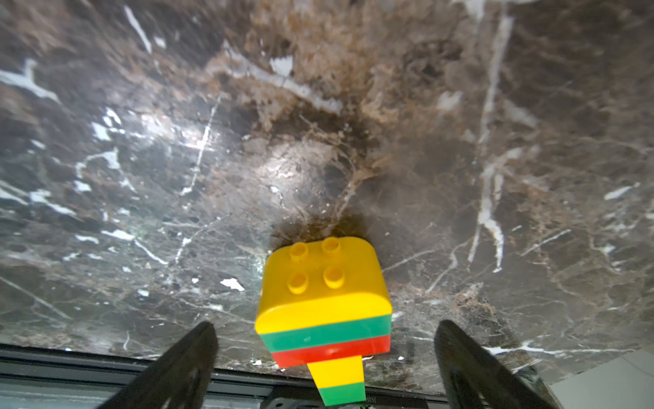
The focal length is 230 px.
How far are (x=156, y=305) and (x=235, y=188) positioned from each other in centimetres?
10.1

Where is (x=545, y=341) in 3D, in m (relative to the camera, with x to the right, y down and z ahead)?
(0.207, 0.121, 0.215)

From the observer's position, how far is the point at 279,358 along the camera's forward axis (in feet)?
0.391

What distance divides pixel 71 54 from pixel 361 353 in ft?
0.535

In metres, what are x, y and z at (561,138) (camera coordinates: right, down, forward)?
(0.101, -0.026, 0.098)

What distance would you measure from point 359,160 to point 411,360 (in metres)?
0.210

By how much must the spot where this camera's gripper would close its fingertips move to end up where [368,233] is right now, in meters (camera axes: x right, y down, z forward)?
(0.021, -0.036, 0.025)

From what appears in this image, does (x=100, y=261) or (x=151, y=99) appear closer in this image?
(x=151, y=99)

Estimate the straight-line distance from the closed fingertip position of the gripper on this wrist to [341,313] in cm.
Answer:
1.0

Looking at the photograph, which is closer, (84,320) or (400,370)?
(84,320)

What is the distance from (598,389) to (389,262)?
0.396 meters

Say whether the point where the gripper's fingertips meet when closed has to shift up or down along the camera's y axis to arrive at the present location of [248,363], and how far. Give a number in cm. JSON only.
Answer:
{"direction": "down", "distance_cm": 7.7}

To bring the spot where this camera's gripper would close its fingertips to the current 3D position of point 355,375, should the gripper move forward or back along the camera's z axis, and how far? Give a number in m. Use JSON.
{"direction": "forward", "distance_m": 0.051}

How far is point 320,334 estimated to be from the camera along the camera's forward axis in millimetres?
109

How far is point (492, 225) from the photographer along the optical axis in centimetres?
12.4

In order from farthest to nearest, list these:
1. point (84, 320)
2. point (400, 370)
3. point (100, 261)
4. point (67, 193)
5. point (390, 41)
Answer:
point (400, 370)
point (84, 320)
point (100, 261)
point (67, 193)
point (390, 41)

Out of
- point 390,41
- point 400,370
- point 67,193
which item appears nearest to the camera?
point 390,41

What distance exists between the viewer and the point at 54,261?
116mm

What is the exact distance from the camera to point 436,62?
0.078 metres

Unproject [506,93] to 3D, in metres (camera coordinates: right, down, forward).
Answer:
(0.068, -0.038, 0.086)

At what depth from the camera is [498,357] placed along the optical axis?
0.230 meters

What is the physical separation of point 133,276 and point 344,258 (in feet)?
0.382

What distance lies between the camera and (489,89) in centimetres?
8.5

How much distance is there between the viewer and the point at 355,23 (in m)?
0.071

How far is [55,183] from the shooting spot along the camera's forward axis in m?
0.092

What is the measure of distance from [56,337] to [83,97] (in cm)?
17.2
